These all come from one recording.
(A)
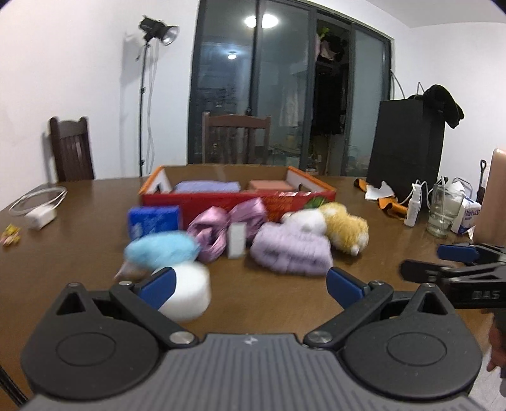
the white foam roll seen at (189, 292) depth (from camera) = 19.7 cm.
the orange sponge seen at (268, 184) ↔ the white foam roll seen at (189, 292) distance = 39.6 cm.
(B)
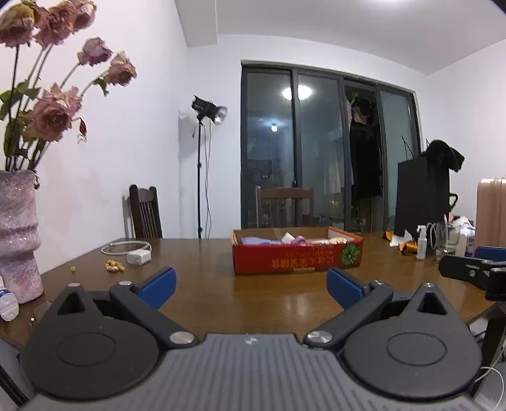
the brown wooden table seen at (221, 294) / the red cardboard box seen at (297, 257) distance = 21.1 cm.
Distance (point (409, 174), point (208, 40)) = 230.2 cm.
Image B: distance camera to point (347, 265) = 55.4 cm.
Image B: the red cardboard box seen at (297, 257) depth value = 54.1 cm.
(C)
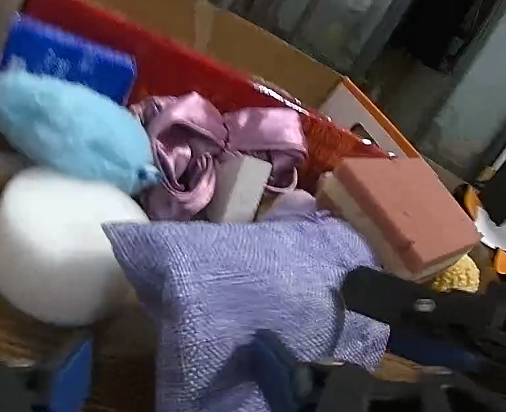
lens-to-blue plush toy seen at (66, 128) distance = 17.5 cm.
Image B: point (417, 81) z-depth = 229.6 cm.
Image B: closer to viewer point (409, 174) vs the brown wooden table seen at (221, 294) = The brown wooden table seen at (221, 294).
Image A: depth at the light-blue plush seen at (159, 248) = 22.5 cm.
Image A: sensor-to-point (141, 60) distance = 146.9 cm.
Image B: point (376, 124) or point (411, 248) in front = Point (411, 248).
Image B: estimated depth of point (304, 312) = 34.0 cm.
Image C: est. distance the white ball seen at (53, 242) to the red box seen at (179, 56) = 15.1 cm.
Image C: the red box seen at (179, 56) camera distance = 26.4 cm.
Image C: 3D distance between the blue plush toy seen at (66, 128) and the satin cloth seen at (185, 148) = 8.2 cm.
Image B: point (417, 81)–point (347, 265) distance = 331.8 cm.
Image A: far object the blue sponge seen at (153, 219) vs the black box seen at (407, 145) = The black box.
